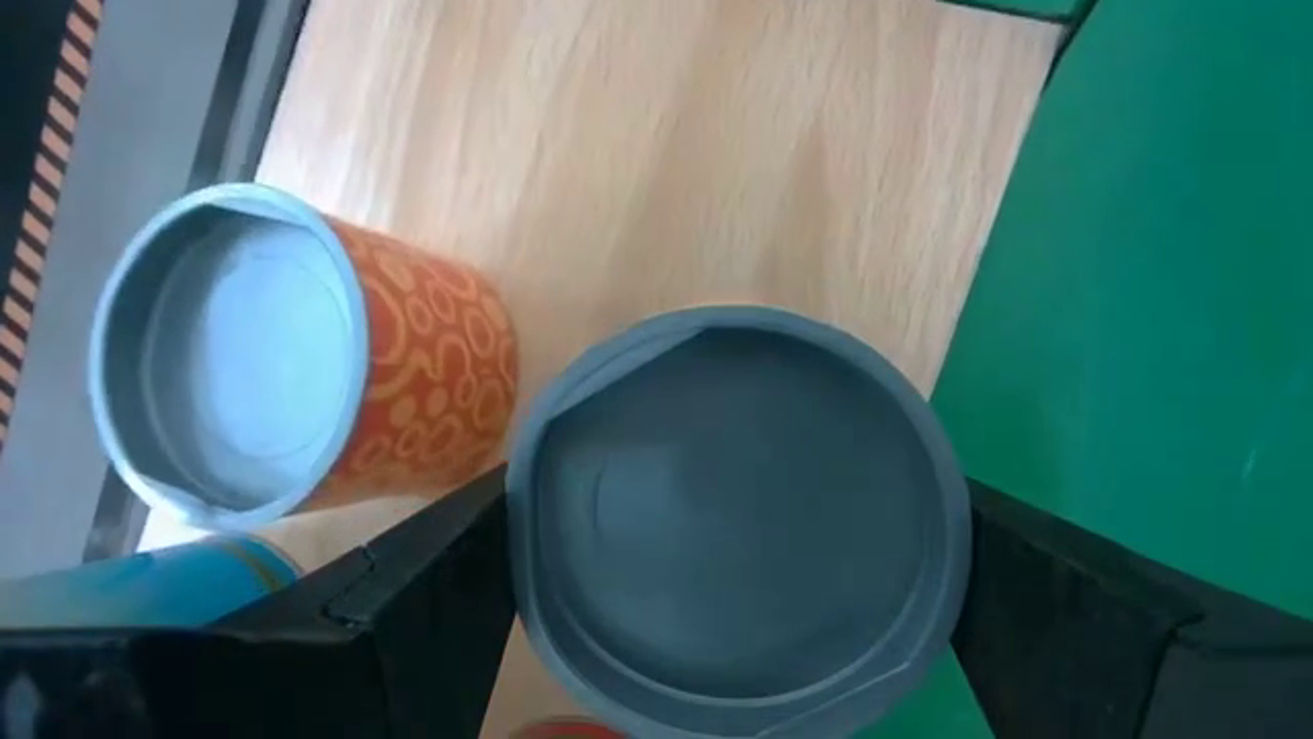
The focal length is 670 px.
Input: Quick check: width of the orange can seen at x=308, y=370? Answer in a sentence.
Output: Edge to edge, the orange can seen at x=308, y=370 spans 2.3 inches.
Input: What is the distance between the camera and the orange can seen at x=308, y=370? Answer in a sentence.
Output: The orange can seen at x=308, y=370 sits 4.7 inches from the camera.
